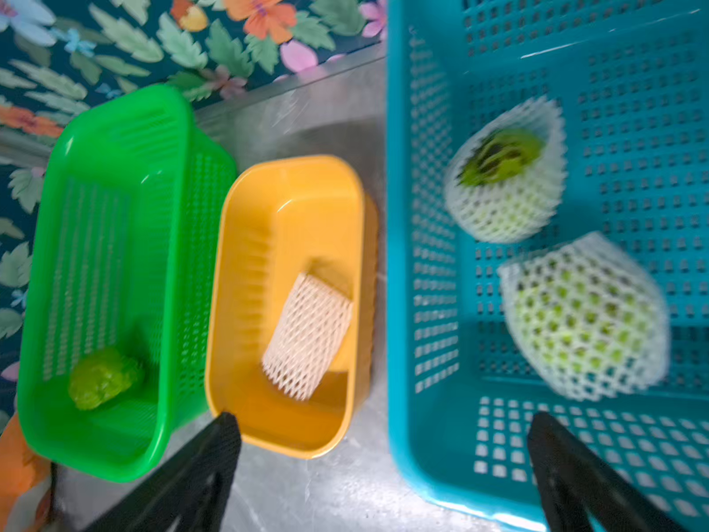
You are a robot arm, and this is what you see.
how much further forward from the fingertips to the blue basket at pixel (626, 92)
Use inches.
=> About 8.3 in.
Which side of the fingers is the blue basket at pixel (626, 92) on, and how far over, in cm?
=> Just about 20.2 cm right.
